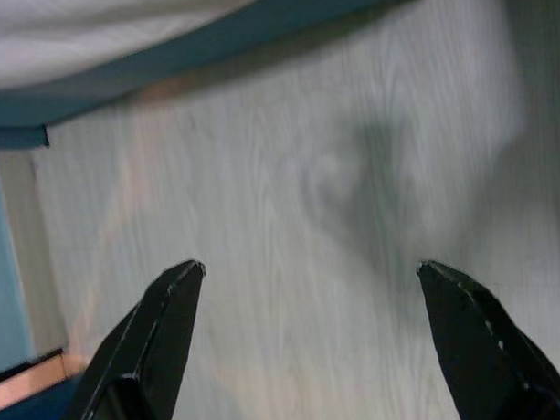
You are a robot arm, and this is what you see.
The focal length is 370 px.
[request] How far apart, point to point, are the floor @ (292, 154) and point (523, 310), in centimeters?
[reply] about 33.2 cm
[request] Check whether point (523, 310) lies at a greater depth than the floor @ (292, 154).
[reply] no
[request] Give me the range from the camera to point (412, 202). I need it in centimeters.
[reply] about 43.5 cm
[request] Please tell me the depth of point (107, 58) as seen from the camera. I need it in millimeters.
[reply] about 315 mm
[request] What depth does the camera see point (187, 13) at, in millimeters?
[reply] about 265 mm
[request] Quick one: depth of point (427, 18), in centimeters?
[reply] about 40.2 cm
